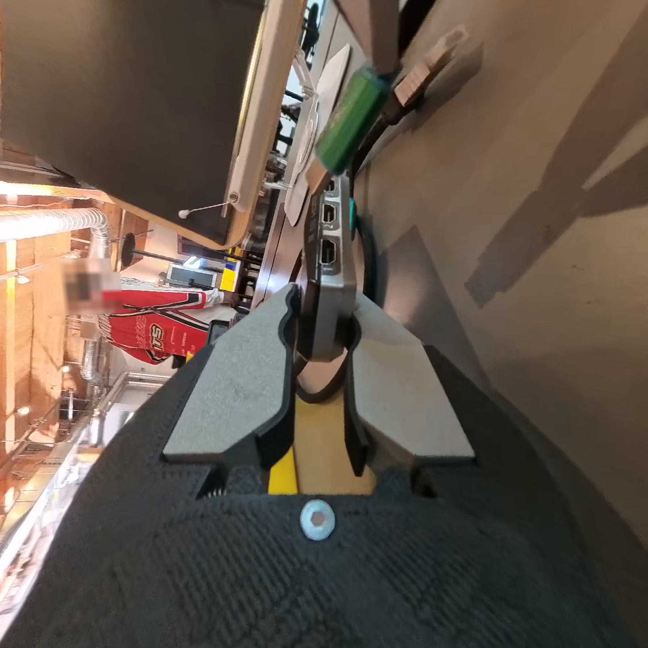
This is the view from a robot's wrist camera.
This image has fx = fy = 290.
Can you tell how far the stand at [123, 78] is from the camera? Answer in a sentence.
=> The stand at [123, 78] sits about 0.349 metres away.
is the spot at [97, 230] further away than 9 metres from cam
=> No
I'd like the distance from the camera to the green plug at [350, 117]. Answer in a sentence.
=> I'd estimate 0.082 metres.
What's the distance to the switch at [332, 260] from the camera position? Tell me briefly.
=> Approximately 0.105 metres.
Has the spot at [287, 296] got more than 0.2 metres of space between it and the camera?
=> No
Now find how far the stand at [123, 78] is from the switch at [332, 260]. Tell me briefly.
=> Around 0.448 metres.
